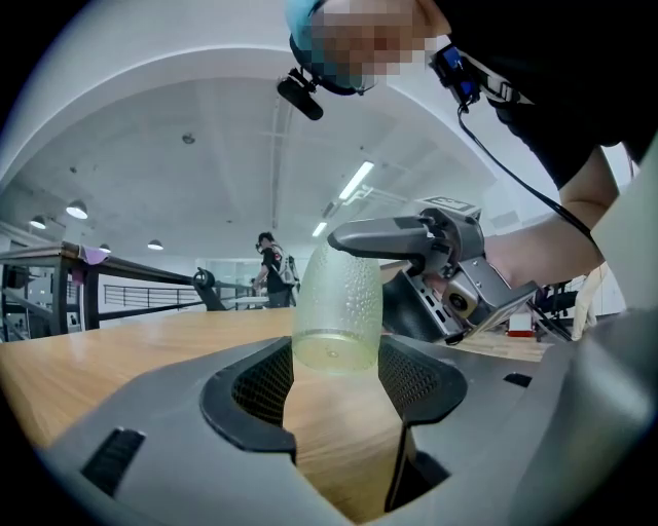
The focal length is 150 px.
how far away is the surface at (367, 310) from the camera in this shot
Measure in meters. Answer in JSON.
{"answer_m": 0.098}
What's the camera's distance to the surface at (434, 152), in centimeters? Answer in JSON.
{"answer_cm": 234.8}
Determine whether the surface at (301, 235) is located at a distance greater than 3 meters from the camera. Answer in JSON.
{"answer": true}
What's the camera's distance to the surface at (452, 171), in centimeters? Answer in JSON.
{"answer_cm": 224.2}
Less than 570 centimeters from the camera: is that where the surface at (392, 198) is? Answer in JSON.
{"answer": true}
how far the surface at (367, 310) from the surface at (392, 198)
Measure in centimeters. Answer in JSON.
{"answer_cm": 383.9}
